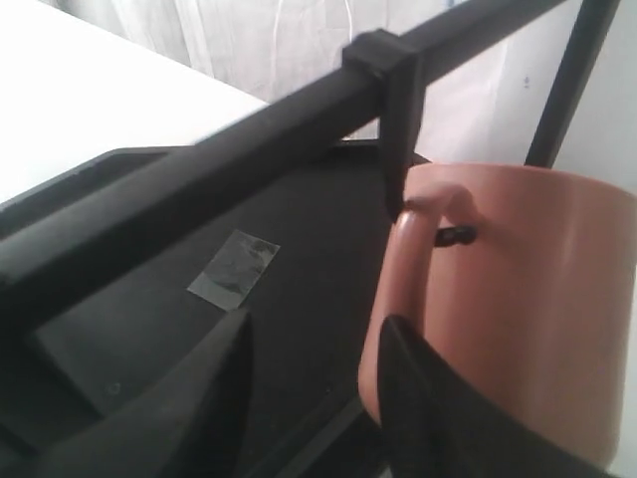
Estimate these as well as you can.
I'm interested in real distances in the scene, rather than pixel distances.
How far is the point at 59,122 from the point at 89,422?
~25.9 inches
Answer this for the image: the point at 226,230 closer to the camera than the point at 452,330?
no
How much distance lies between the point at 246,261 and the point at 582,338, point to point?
~6.9 inches
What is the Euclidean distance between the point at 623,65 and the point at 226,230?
~15.7 inches
